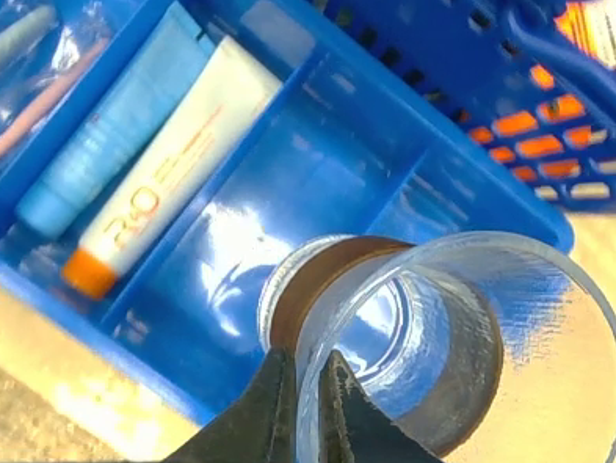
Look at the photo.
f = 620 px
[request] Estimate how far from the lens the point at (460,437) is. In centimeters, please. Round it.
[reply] About 16cm
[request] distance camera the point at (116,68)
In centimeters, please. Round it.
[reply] About 35cm
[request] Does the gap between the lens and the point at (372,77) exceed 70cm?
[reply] No
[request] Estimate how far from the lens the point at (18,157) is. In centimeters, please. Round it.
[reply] About 31cm
